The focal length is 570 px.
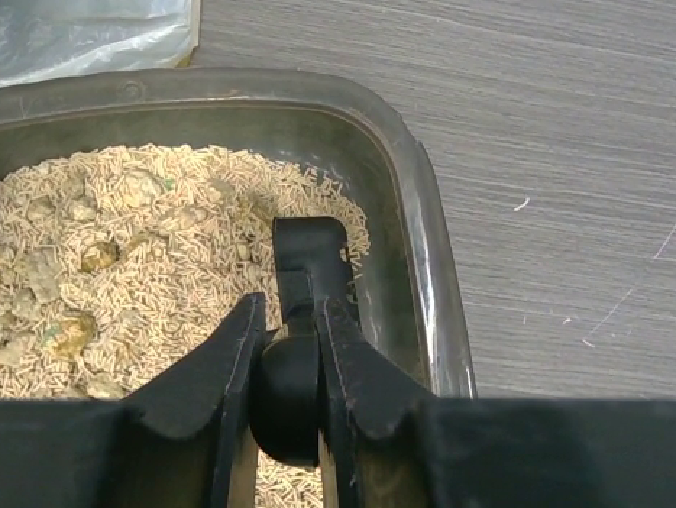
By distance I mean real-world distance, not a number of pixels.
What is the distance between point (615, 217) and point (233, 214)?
23.0cm

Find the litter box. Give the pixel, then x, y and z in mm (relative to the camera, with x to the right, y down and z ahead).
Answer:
(449,323), at (44, 28, 231)

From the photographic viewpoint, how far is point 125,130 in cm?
28.5

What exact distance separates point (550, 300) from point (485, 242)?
51 mm

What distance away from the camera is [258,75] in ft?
0.701

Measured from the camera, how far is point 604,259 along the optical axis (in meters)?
0.351

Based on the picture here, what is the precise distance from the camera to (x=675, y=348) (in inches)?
13.85

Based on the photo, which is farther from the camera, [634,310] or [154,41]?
[634,310]

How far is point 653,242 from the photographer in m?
0.357

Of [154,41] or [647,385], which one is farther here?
[647,385]

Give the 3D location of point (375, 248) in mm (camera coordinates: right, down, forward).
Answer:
(21, -3, 320)

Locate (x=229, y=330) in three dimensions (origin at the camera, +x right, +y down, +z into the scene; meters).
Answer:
(-0.022, 0.016, 0.115)

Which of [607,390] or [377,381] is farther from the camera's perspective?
[607,390]

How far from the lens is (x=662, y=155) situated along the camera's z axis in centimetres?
36.5

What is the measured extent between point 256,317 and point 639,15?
14.46 inches

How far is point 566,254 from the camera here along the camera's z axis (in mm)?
348

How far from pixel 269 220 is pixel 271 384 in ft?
0.704

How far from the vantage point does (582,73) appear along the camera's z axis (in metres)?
0.363
